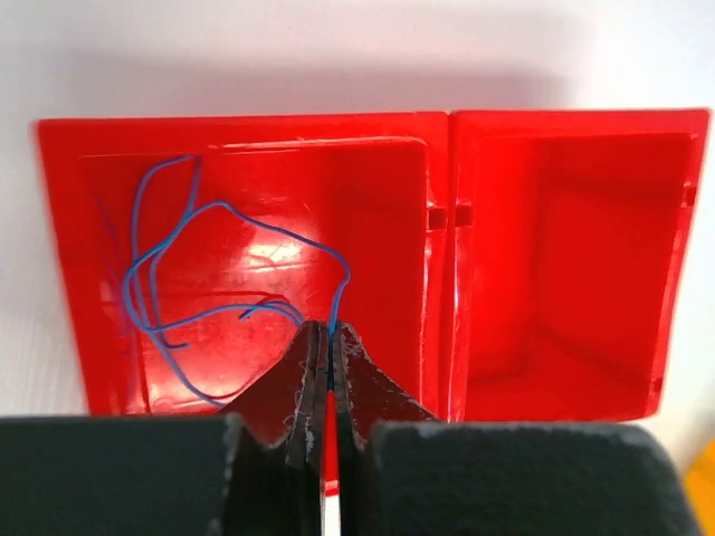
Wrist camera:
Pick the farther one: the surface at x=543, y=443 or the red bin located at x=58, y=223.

red bin located at x=58, y=223

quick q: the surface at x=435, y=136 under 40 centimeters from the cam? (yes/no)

Yes.

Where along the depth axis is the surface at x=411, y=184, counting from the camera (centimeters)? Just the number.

16.6

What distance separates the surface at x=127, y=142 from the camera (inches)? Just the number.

4.9

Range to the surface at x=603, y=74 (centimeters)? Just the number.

27.2

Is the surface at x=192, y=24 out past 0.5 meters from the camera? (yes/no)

No.

